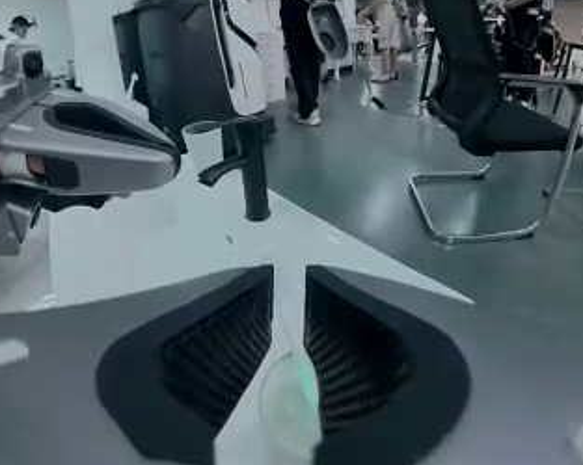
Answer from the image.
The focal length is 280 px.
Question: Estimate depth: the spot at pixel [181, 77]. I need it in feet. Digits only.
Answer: 4.2

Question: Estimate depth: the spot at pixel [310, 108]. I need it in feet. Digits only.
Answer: 6.8

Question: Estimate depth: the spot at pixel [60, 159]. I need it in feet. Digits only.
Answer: 0.4

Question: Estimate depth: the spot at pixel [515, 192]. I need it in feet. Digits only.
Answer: 4.0

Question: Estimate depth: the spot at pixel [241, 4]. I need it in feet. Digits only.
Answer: 4.1

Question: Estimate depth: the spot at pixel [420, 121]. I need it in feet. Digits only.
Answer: 6.6

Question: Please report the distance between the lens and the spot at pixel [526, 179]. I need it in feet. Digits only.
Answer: 4.2

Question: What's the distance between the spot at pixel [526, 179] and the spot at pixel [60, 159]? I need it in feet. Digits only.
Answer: 5.9

